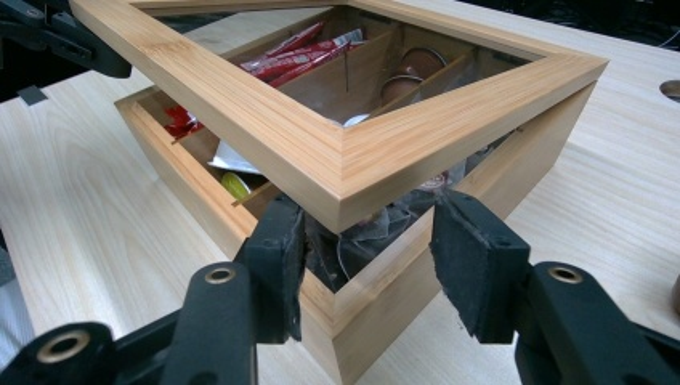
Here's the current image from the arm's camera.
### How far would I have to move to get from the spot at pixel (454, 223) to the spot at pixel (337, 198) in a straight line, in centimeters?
About 3.0 centimeters

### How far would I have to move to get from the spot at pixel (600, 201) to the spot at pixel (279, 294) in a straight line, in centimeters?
About 26.4 centimeters

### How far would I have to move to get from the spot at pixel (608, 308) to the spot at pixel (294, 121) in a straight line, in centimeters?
About 8.2 centimeters

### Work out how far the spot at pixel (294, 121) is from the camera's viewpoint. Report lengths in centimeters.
About 10.0 centimeters

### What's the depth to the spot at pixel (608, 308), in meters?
About 0.057 meters

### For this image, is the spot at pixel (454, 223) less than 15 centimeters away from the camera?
Yes

